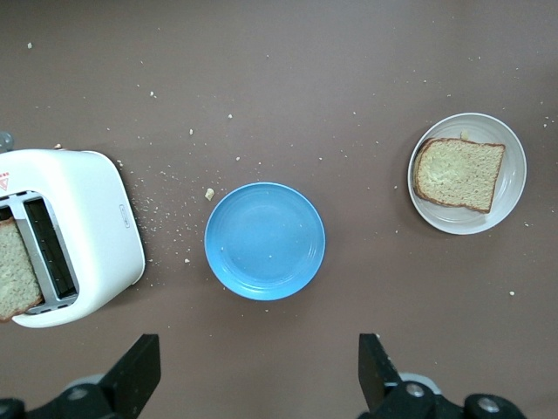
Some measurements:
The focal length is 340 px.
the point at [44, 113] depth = 542 millimetres.
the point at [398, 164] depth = 566 millimetres.
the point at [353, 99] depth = 551 millimetres.
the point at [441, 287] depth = 594 millimetres.
